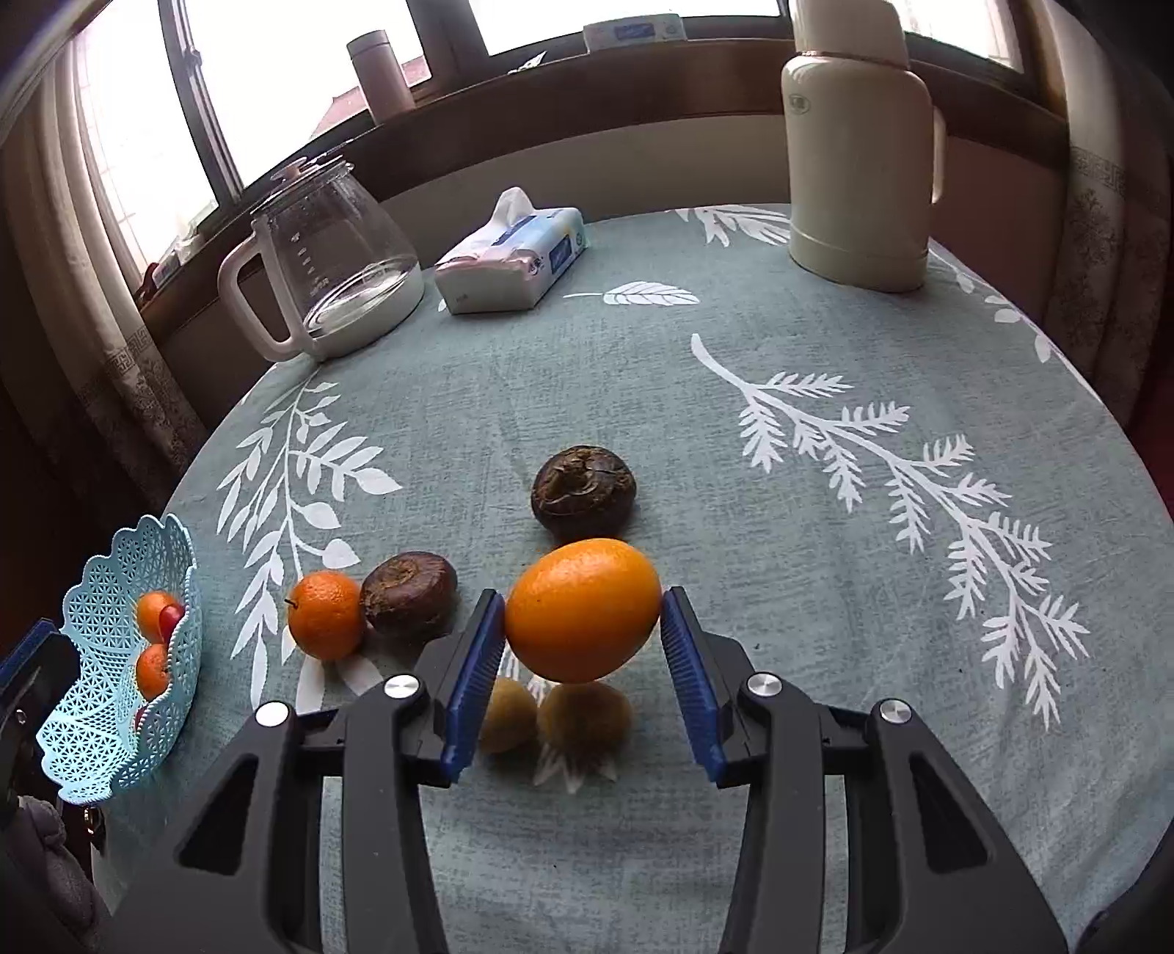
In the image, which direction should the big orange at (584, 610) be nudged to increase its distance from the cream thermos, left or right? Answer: left
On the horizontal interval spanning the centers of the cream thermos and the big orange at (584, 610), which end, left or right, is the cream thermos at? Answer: right
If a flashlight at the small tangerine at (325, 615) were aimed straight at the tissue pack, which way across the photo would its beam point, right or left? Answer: right
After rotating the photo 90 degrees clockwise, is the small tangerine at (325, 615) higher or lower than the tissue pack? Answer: higher
